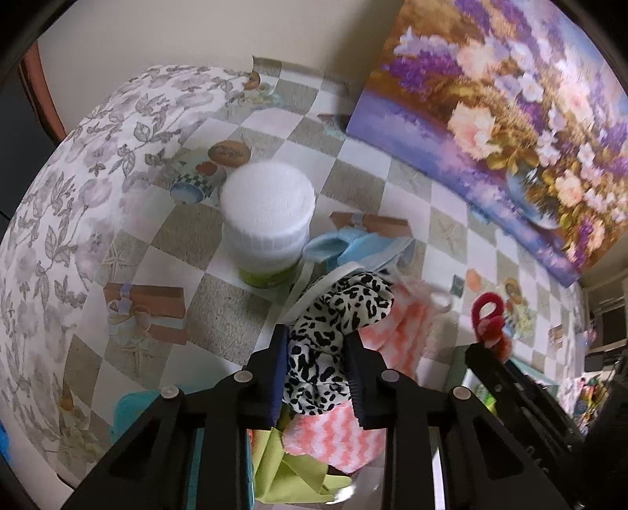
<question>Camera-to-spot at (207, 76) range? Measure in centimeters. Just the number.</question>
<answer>29.4</answer>
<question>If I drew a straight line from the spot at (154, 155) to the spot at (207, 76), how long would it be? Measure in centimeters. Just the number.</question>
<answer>21.5</answer>
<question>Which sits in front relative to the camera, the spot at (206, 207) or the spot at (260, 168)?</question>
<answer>spot at (260, 168)</answer>
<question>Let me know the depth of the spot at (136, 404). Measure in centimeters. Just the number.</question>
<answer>8.9</answer>
